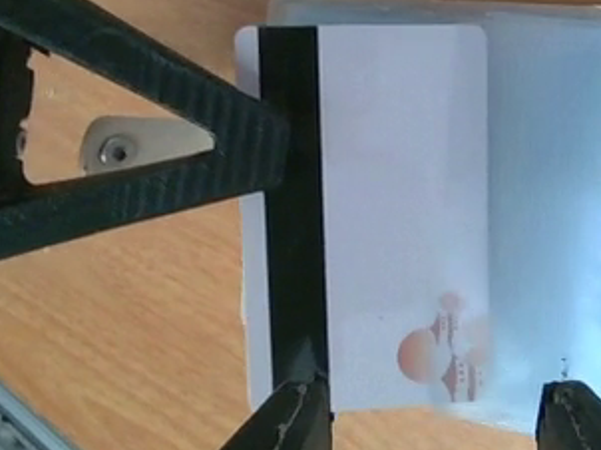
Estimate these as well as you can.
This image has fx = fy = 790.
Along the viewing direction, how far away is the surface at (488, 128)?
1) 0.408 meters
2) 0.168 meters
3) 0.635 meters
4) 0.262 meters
2

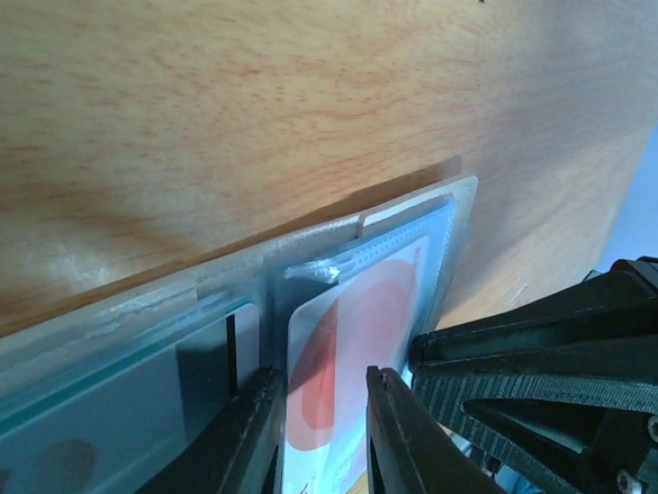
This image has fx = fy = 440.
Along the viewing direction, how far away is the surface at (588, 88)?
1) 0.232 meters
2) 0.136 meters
1

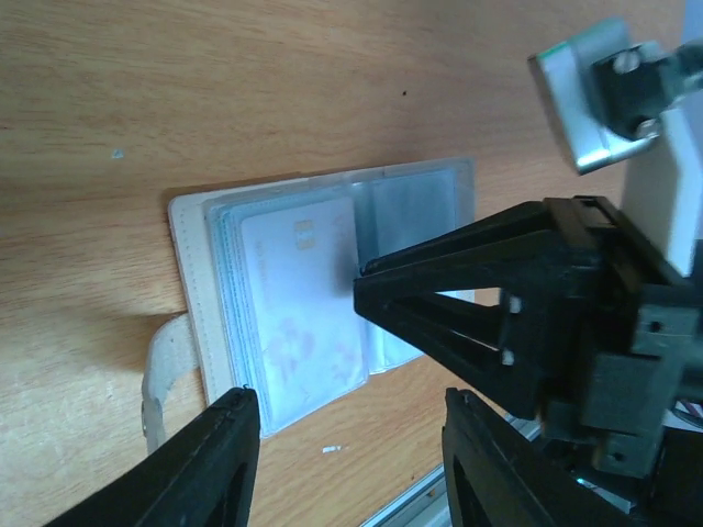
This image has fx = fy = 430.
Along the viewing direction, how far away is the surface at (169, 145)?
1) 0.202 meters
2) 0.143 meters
2

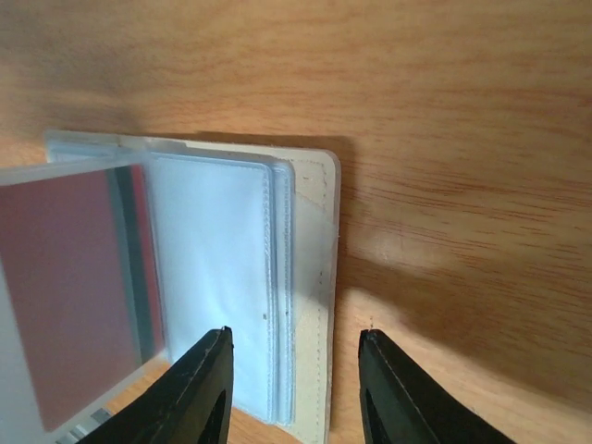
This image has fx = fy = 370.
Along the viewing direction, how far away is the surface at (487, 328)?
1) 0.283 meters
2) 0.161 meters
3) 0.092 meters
3

